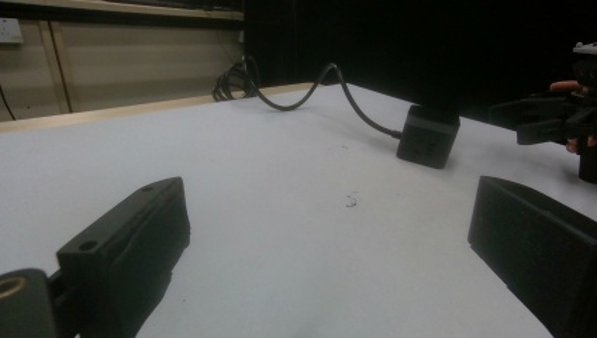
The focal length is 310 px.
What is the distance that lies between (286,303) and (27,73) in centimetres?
146.3

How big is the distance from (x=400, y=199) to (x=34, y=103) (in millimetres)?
1474

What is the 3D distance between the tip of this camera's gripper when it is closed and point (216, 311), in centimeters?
10.5

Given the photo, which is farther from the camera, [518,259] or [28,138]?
[28,138]

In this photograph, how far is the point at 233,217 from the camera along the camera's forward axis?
0.241 m

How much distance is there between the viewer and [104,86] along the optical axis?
51.85 inches

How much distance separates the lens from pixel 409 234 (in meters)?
0.253

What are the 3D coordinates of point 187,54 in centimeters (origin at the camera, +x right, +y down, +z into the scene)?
(-54.1, -56.3, 148.8)

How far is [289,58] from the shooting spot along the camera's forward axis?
113.7 centimetres

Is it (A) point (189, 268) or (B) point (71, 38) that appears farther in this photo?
(B) point (71, 38)

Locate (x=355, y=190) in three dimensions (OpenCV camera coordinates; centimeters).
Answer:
(5.6, 2.1, 30.1)

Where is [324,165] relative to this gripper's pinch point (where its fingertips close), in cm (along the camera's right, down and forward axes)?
(1.9, -1.2, 22.7)

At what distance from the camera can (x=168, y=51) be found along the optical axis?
4.671 feet

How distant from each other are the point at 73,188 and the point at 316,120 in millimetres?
315

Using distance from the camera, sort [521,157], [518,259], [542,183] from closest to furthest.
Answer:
1. [518,259]
2. [542,183]
3. [521,157]

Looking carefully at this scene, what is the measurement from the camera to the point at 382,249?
0.759 ft

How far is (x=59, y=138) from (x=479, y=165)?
491 mm

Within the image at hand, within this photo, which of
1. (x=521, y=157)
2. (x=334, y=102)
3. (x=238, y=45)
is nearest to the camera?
(x=521, y=157)

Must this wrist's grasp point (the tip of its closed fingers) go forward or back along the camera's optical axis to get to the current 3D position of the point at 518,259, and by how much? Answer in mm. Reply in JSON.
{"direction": "back", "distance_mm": 37}

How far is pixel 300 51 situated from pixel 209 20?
0.668 m

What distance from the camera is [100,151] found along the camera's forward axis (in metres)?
0.300

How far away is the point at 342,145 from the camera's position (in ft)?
1.291

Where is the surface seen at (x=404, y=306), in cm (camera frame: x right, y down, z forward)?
(6.6, 8.5, 18.9)

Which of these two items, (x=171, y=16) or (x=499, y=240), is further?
(x=171, y=16)

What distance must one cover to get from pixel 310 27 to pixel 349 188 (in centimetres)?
87.6

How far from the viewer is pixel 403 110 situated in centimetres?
58.3

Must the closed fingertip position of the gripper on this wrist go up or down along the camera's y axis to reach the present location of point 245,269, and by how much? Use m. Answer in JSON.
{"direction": "down", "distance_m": 0.057}
